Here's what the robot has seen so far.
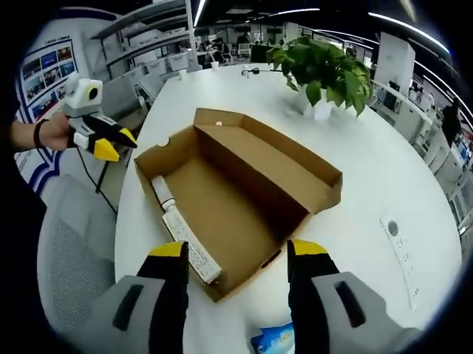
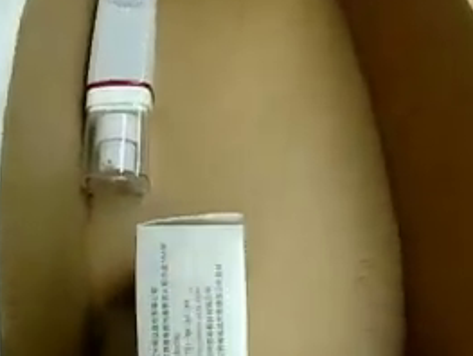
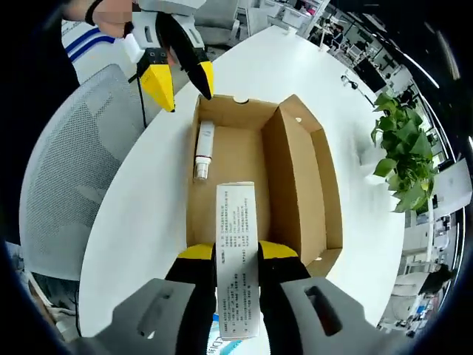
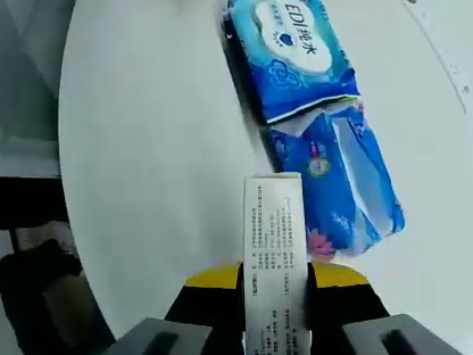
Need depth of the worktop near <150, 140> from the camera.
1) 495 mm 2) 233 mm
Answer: 2)
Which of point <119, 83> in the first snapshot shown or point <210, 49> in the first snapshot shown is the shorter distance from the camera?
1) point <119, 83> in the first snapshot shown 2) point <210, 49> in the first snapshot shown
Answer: 1)
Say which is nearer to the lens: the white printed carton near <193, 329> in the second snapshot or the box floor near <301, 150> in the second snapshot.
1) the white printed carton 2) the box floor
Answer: 1)
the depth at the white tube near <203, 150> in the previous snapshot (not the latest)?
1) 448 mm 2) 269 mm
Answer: 2)
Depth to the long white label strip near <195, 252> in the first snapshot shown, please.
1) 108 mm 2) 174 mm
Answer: 2)
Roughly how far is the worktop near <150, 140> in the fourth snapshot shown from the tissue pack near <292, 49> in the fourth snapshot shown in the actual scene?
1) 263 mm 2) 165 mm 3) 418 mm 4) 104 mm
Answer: 2)
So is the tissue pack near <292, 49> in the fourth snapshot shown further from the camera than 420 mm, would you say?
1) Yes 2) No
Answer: 2)
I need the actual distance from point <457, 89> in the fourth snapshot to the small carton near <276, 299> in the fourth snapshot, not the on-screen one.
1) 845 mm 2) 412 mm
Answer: 2)
